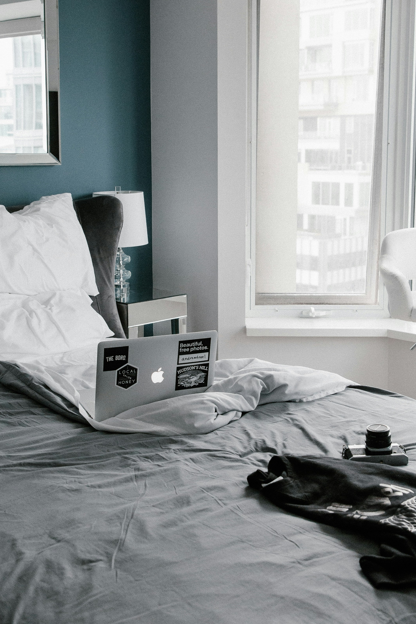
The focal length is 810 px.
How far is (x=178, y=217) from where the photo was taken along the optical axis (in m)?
4.38

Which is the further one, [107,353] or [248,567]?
[107,353]

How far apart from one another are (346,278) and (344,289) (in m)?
0.06

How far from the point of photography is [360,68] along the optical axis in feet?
14.2

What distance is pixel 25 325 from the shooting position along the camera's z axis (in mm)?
3161

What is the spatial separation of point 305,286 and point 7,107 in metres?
1.88

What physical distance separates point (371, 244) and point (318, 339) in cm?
64

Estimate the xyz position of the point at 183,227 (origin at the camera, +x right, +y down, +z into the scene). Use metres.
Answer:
(-0.13, -0.46, 4.36)

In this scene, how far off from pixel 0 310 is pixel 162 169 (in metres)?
1.58

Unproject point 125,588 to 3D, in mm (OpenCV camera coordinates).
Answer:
(-151, 506, 1521)

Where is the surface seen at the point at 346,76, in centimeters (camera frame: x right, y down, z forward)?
(76, -129, 434)

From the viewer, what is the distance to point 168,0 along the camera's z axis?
423cm

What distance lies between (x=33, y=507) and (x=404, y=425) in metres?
1.15

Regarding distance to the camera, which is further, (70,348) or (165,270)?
(165,270)

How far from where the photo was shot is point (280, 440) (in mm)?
2331

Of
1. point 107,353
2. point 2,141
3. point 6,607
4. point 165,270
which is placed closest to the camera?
point 6,607

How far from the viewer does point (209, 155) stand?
163 inches

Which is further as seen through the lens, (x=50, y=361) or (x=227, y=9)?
(x=227, y=9)

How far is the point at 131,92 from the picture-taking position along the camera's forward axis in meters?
4.32

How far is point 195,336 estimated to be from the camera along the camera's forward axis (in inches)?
98.9

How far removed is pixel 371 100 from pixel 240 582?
3.39m

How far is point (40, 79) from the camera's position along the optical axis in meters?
3.87

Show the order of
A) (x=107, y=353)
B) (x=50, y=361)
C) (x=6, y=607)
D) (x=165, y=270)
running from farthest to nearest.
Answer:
(x=165, y=270), (x=50, y=361), (x=107, y=353), (x=6, y=607)
